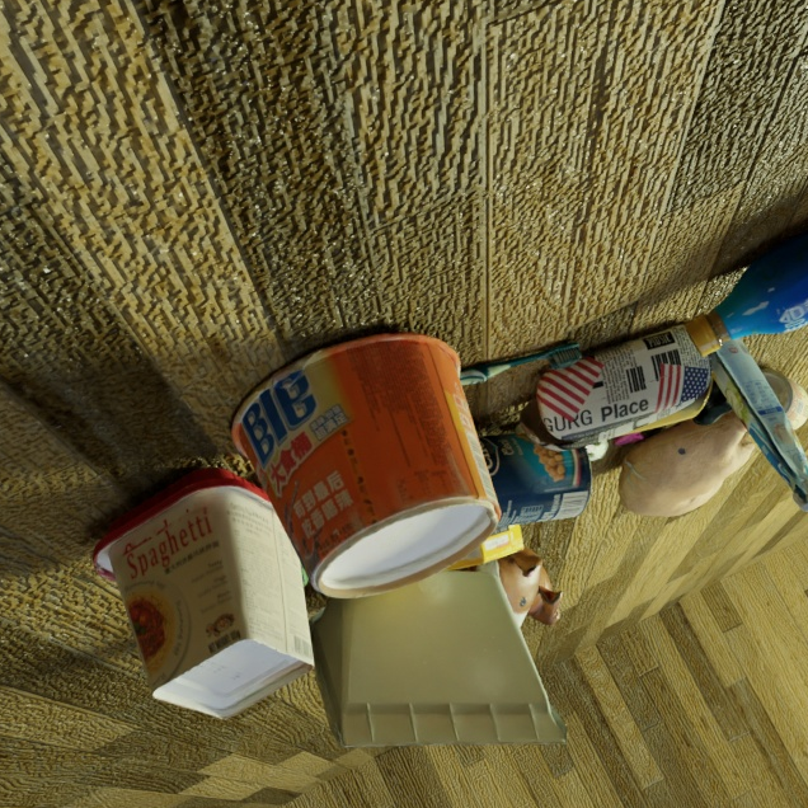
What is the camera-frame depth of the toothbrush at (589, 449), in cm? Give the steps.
Edges: (516, 431), (608, 449)
True span across the view ≈ 8.6 cm
Apparent span = √((608 - 516)² + (449 - 431)²) = 94 px
Focal length ≈ 1170 px
Depth = focal length · true span / apparent span = 1170 · 8.6 / 94 = 107.0 cm
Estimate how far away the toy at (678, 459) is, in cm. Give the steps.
Edges: (620, 502), (748, 435)
True span across the view ≈ 15.3 cm
Apparent span = √((748 - 620)² + (502 - 435)²) = 144 px
Depth = focal length · true span / apparent span = 1170 · 15.3 / 144 = 124.3 cm
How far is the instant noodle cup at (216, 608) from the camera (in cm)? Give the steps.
Edges: (164, 491), (257, 702)
True span across the view ≈ 15.0 cm
Apparent span = √((257 - 164)² + (702 - 491)²) = 231 px
Depth = focal length · true span / apparent span = 1170 · 15.0 / 231 = 76.0 cm
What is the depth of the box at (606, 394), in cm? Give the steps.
Edges: (526, 419), (709, 362)
True span across the view ≈ 15.3 cm
Apparent span = √((709 - 526)² + (419 - 362)²) = 192 px
Depth = focal length · true span / apparent span = 1170 · 15.3 / 192 = 93.2 cm
